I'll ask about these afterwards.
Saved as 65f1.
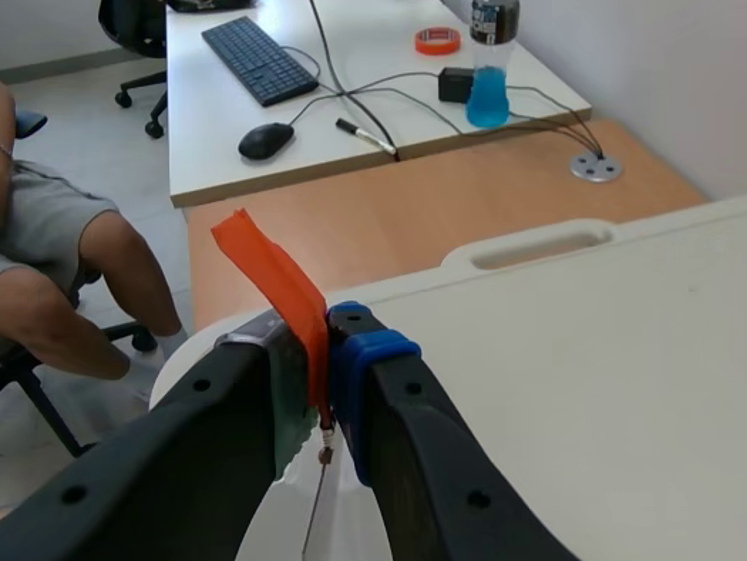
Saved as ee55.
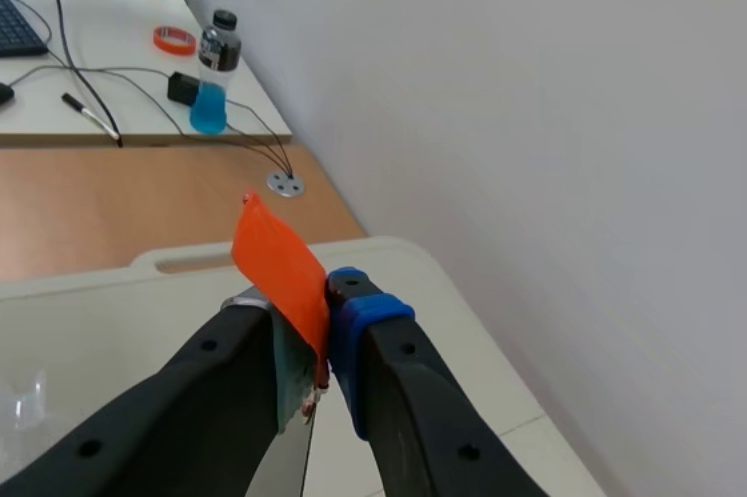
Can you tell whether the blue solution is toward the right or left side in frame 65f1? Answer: right
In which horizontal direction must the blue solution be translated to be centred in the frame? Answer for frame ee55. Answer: right
